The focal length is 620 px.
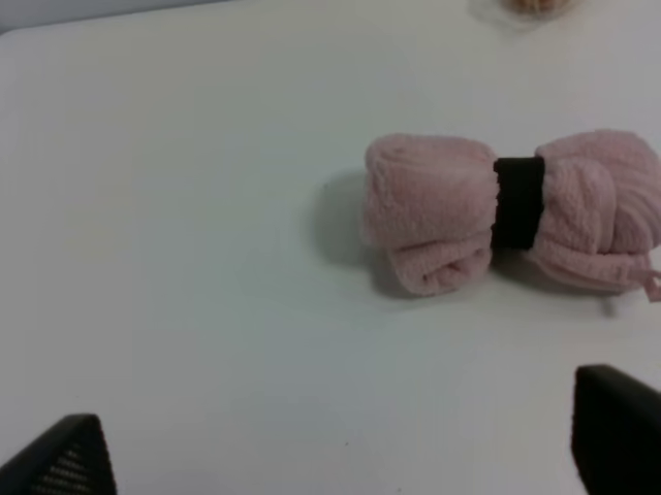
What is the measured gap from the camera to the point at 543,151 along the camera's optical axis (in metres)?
0.398

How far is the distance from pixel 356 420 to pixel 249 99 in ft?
1.010

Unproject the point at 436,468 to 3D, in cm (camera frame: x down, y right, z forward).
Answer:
(12.2, 5.6, 35.4)

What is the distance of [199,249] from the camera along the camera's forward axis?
459 millimetres

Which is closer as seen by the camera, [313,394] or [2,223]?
[313,394]

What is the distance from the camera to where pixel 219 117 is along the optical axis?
0.542 metres

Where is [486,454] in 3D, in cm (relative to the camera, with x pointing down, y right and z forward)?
(11.5, 8.5, 35.7)

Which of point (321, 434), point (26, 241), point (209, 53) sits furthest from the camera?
point (209, 53)

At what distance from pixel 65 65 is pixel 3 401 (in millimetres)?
348

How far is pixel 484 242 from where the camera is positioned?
39.5cm

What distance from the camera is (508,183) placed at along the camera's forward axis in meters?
0.384

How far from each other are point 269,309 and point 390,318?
0.082 meters

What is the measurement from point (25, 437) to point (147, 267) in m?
0.134

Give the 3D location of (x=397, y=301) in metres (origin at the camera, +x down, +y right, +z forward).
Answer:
(0.034, 0.041, 0.422)

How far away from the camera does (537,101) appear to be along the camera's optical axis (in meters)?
0.517

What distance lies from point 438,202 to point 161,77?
331mm

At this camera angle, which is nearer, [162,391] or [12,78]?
[162,391]

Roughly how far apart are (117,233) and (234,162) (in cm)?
10.7

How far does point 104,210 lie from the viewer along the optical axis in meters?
0.488

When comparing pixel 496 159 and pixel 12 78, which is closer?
pixel 496 159

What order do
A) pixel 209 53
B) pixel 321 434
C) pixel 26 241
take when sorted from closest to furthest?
pixel 321 434 → pixel 26 241 → pixel 209 53

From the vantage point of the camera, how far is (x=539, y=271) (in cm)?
42.9

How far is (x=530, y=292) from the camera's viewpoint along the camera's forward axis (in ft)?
1.377
